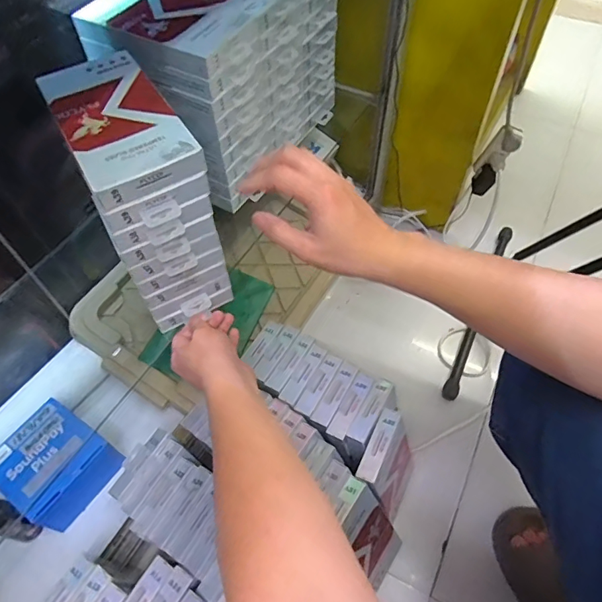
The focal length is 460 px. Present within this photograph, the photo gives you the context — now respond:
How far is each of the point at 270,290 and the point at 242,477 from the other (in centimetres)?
54.5

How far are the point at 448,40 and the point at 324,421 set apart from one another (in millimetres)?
635

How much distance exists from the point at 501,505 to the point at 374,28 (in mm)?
815

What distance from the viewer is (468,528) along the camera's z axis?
2.438 feet

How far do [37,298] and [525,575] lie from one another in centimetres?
84.5

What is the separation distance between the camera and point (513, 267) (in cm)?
38.3

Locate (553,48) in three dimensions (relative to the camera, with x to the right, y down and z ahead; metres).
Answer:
(0.671, -0.671, 1.231)

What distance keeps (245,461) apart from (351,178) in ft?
2.686

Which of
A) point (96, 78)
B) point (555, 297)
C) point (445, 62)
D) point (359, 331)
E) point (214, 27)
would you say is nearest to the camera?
point (555, 297)

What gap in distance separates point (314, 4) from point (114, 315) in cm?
56.6

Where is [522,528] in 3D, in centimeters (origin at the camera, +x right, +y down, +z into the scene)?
(33.3, 34.2, 69.7)

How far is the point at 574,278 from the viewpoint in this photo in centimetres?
36.5

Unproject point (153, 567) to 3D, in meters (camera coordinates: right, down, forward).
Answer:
(-0.172, 0.312, 0.542)

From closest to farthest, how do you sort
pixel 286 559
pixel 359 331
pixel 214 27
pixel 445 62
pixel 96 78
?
pixel 286 559 → pixel 96 78 → pixel 214 27 → pixel 445 62 → pixel 359 331

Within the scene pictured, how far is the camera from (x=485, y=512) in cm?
75.0

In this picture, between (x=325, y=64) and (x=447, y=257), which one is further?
(x=325, y=64)

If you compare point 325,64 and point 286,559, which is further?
point 325,64

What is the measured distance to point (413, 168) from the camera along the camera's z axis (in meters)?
0.989

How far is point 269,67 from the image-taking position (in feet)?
2.026

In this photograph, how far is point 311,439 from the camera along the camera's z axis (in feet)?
2.051

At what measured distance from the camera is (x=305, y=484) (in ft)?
1.158

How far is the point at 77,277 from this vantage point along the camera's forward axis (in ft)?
2.569

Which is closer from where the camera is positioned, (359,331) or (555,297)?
(555,297)
